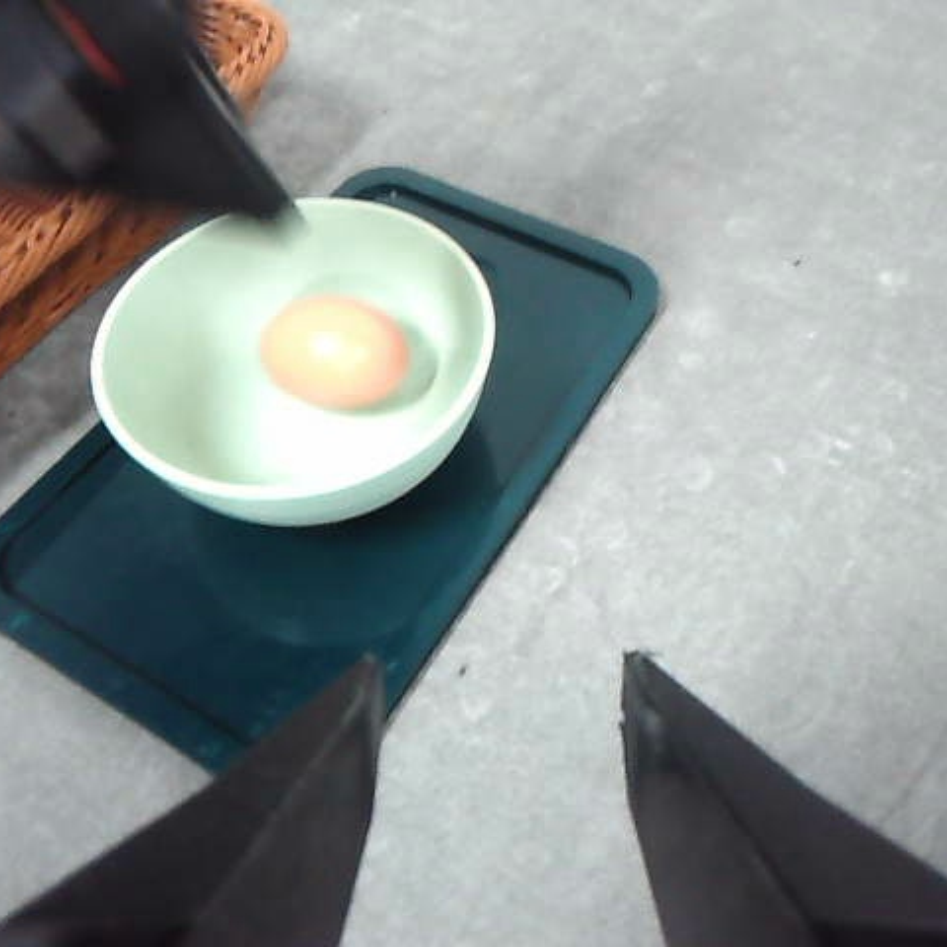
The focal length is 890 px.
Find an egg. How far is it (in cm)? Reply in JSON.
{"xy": [334, 350], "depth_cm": 32.3}
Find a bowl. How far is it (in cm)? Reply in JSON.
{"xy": [190, 403], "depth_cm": 32.5}
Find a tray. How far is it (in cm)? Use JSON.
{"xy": [202, 620], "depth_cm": 30.8}
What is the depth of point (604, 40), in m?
0.497
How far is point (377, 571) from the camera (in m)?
0.317
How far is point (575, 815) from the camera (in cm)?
27.5
